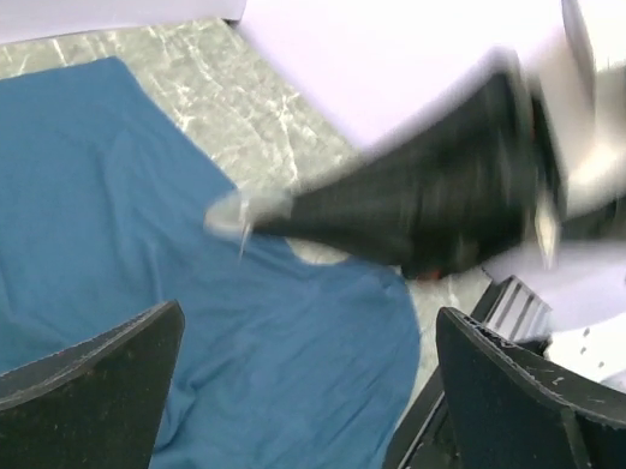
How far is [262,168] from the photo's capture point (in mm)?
716

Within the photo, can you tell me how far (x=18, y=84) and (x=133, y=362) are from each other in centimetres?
63.3

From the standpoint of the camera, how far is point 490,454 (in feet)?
0.311

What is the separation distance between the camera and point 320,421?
20.03 inches

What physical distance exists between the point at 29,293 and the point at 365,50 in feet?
2.065

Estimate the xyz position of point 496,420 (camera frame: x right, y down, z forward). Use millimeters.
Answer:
(37, 38, 92)

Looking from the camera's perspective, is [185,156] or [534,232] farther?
[185,156]

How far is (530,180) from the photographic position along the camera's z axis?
0.570 feet

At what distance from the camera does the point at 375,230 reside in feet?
0.706

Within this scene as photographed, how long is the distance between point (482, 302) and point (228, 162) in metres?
0.464

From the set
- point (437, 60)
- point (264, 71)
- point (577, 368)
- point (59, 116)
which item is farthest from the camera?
point (264, 71)

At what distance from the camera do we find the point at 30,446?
0.073 metres

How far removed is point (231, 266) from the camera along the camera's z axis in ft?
1.913

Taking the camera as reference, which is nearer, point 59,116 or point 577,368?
point 577,368

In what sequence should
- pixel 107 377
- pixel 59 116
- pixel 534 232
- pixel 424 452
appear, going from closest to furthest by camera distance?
pixel 107 377, pixel 534 232, pixel 424 452, pixel 59 116

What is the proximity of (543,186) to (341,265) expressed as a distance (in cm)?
49.5

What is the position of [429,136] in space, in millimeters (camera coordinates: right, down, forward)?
(49, -41, 199)

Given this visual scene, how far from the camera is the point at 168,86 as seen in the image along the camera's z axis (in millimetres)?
730

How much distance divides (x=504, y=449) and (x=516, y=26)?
711 mm

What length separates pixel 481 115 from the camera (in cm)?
18.3

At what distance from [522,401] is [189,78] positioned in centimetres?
77.4

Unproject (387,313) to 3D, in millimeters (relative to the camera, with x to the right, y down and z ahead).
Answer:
(102, 109, 637)

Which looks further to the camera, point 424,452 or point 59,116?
point 59,116
